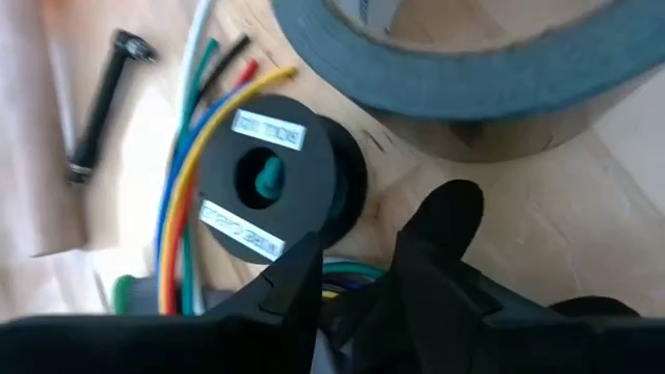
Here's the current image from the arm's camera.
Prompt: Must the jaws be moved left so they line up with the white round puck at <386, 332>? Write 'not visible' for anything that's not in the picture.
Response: not visible

